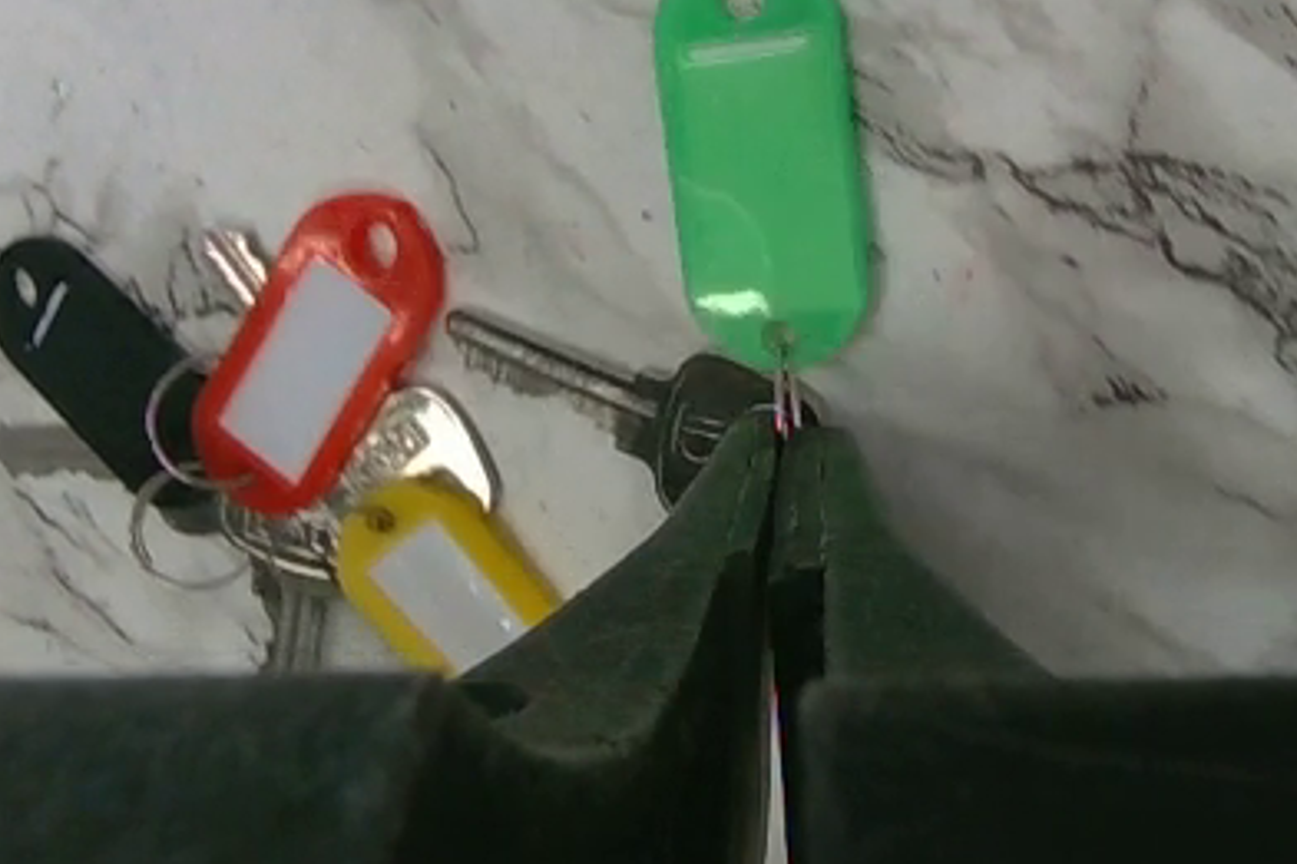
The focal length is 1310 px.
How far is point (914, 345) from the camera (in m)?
0.15
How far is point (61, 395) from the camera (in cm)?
18.9
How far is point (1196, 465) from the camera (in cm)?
14.5
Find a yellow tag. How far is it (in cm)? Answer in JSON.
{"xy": [425, 564], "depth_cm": 17.3}
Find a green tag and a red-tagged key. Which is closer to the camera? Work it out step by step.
Green tag: at (756, 91), depth ≈ 14.4 cm
Red-tagged key: at (345, 312), depth ≈ 16.9 cm
Depths: 14.4 < 16.9
Closer: green tag
